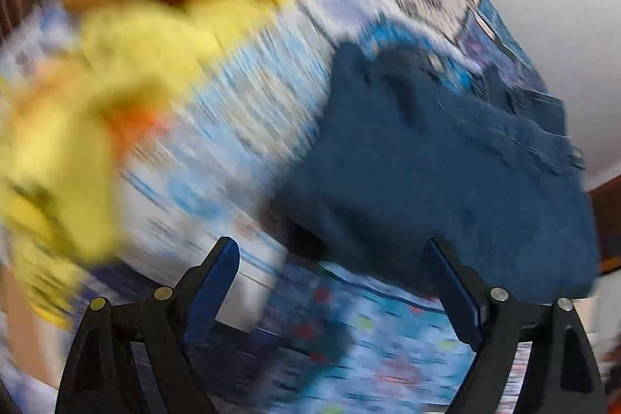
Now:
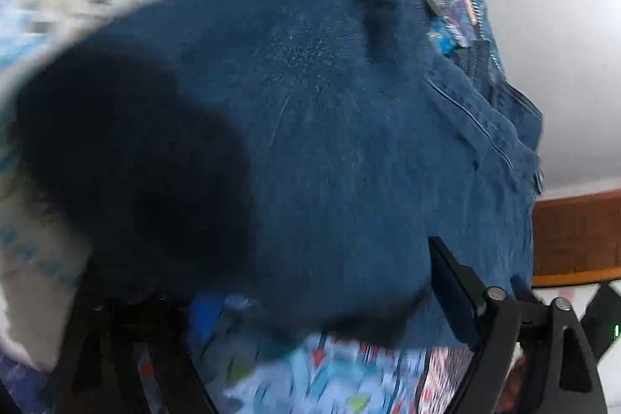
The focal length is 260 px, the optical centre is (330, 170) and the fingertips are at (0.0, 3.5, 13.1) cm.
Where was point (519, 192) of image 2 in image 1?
[561, 174]
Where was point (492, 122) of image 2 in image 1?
[512, 127]
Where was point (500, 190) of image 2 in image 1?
[537, 178]
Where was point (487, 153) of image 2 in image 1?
[515, 152]
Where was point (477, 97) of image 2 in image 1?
[494, 113]
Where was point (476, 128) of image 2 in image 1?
[500, 137]
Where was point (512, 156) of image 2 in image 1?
[540, 146]
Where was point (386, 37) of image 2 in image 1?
[416, 108]
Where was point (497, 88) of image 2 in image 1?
[514, 96]
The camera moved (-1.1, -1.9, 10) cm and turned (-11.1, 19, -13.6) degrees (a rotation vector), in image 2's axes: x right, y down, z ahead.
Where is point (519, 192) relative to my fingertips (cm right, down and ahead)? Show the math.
Same point in image 1: (561, 174)
Lens distortion: too large to triangulate
Depth by eye ≈ 25.9 cm
Right of the camera ≈ 23.4 cm
Down from the camera ≈ 2.8 cm
Offset = (right, down, depth) - fingertips = (23.4, 2.8, 25.9) - (0.0, 3.5, 13.1) = (23.4, -0.7, 12.8) cm
Between the fingers? no
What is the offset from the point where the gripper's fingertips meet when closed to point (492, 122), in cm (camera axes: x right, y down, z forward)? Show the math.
Same point in image 1: (512, 127)
Lens distortion: too large to triangulate
Depth by eye ≈ 21.1 cm
Right of the camera ≈ 15.4 cm
Down from the camera ≈ -4.6 cm
Offset = (right, down, depth) - fingertips = (15.4, -4.6, 21.1) - (0.0, 3.5, 13.1) = (15.4, -8.1, 8.0) cm
Between the fingers? no
